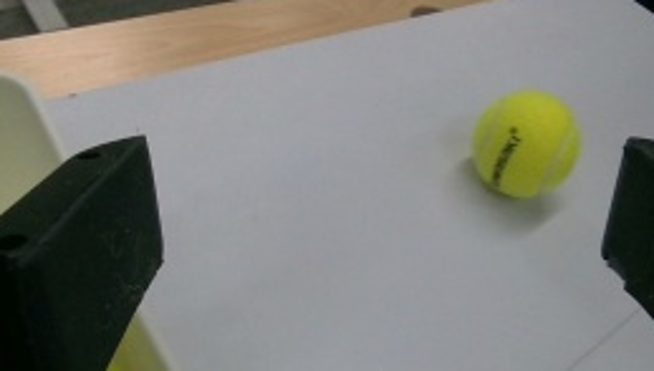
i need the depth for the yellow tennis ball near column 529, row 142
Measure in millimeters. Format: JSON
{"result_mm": 318}
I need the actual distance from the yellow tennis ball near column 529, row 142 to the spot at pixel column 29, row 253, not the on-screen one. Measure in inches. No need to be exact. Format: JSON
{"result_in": 12}
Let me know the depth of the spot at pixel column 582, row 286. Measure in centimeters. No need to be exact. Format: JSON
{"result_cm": 32}
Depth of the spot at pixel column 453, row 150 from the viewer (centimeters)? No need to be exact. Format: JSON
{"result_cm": 38}
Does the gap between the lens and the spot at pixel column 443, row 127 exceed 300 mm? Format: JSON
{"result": true}
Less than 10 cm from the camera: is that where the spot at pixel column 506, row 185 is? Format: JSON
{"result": false}
